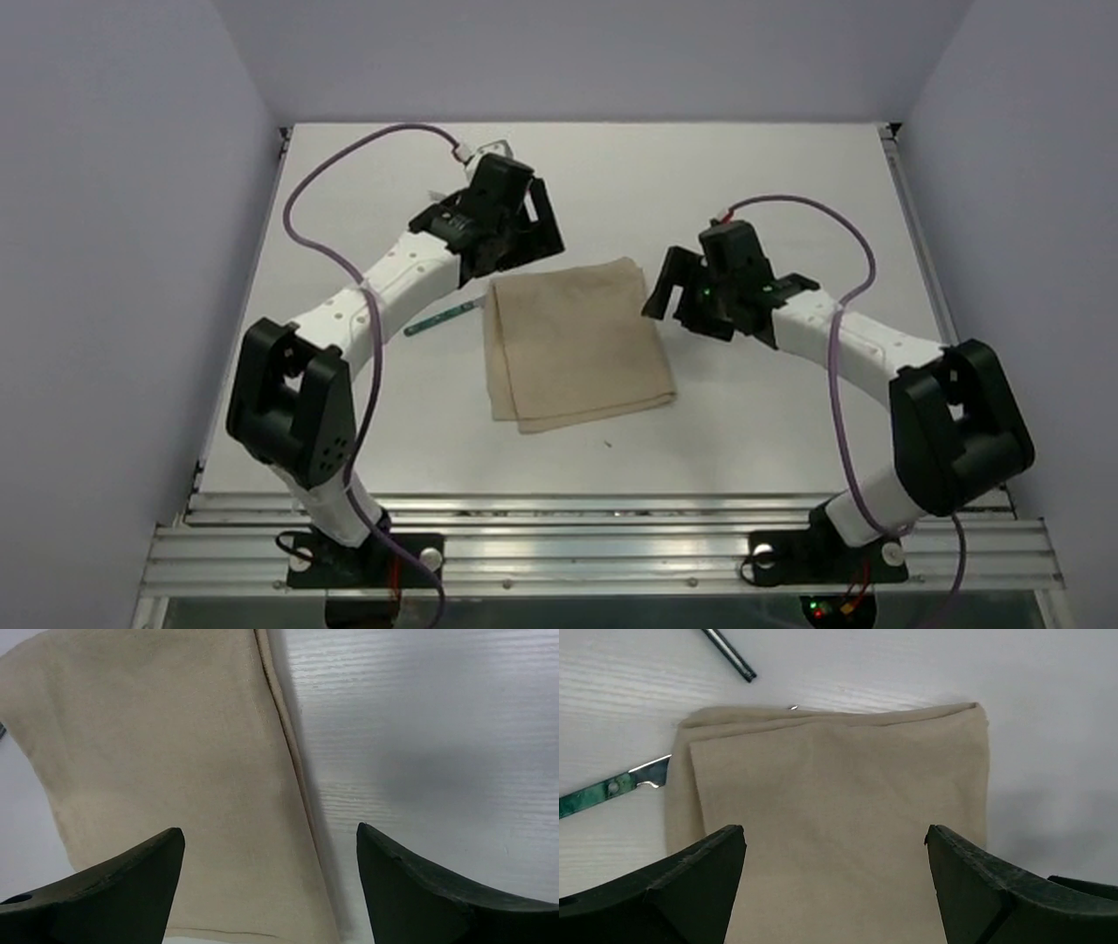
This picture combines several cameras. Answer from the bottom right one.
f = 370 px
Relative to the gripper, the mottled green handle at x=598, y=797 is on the left.
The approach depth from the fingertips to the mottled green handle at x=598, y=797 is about 0.064 meters.
